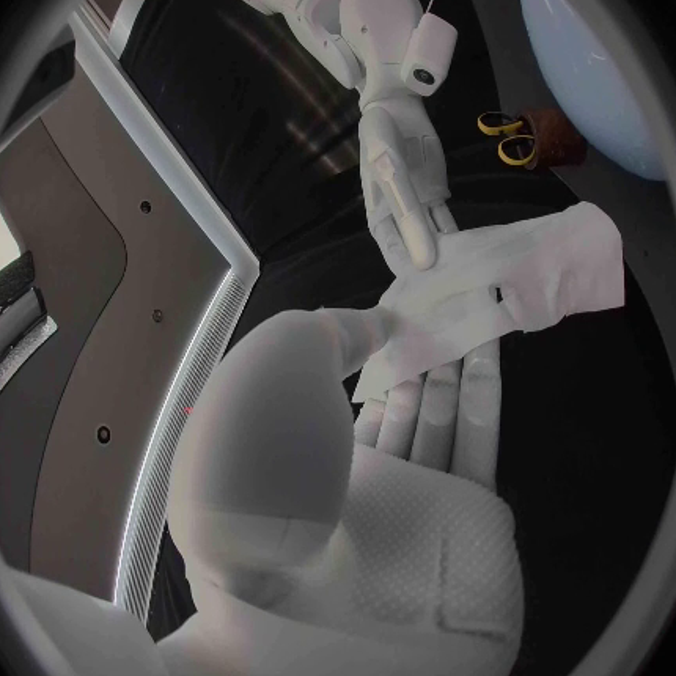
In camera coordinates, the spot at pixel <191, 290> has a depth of 111 centimeters.
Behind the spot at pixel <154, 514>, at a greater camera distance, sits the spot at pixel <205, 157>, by 33 centimeters.
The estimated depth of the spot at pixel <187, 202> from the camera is 107 centimeters.
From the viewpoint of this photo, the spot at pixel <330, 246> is 117 centimeters away.
